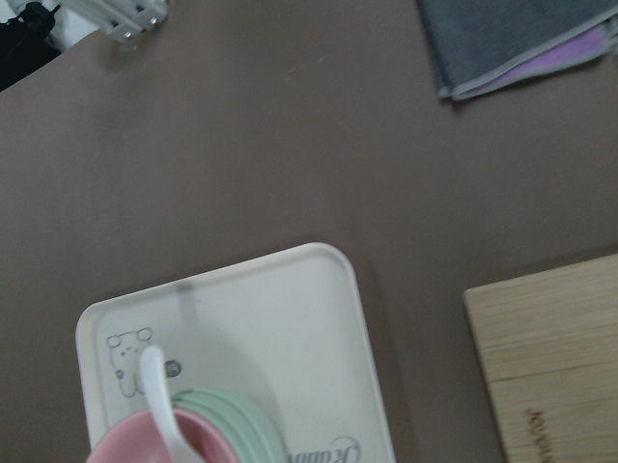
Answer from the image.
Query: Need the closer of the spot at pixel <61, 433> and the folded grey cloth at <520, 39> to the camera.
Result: folded grey cloth at <520, 39>
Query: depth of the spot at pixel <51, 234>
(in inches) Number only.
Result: 19.7
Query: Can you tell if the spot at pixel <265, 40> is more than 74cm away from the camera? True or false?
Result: false
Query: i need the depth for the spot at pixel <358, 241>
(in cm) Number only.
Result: 36.6
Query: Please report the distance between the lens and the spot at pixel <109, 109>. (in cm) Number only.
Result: 48.0
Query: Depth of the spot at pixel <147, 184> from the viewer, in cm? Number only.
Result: 45.4
